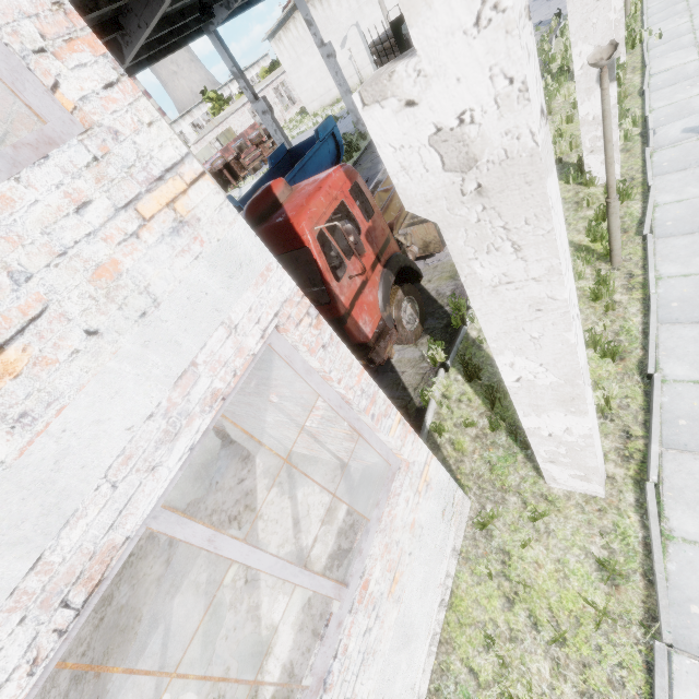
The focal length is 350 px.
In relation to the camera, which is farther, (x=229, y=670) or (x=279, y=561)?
(x=229, y=670)

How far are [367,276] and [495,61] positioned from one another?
4.56 metres

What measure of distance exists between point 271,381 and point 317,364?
931 millimetres

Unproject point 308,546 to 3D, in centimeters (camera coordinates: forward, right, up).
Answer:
(442, -52, -249)

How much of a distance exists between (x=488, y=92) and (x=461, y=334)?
18.5 feet

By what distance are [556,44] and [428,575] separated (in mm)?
20471

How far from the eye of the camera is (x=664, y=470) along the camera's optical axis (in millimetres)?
4055

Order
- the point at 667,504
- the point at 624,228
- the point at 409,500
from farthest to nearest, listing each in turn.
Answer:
the point at 624,228
the point at 667,504
the point at 409,500

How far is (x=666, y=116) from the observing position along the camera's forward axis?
809 cm

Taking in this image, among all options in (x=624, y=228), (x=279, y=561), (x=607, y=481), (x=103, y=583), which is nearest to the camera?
(x=103, y=583)

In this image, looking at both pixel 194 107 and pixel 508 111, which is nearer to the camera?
pixel 508 111

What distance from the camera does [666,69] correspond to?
9273 mm

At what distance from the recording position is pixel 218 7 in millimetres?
13547

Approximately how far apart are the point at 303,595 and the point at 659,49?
53.2 ft

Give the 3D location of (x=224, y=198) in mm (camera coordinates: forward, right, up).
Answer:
(2035, -728, 881)

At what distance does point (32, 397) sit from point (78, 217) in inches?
30.3

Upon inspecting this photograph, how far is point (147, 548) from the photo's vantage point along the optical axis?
5934 mm

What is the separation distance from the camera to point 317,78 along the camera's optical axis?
3656 centimetres

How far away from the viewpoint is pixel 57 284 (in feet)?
4.76

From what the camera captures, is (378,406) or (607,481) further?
(607,481)

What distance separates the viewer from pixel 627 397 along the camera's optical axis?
4.75 meters

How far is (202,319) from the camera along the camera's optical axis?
1931 mm

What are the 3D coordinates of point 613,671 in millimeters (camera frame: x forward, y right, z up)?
(3309, 2497, -3045)
